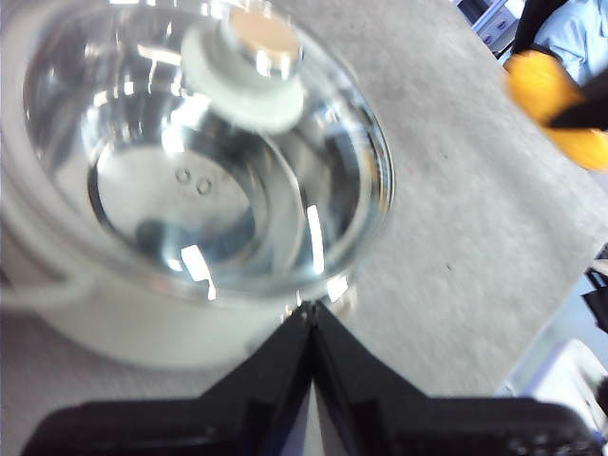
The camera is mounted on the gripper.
Gripper frame: the lid at column 204, row 142's up/down offset from the tool axis?

1.1 cm up.

Looking at this photo, what's the depth of the lid at column 204, row 142?

37.2 cm.

How far left or right of the fingertips is the lid at column 204, row 142?

9.2 cm to the left.

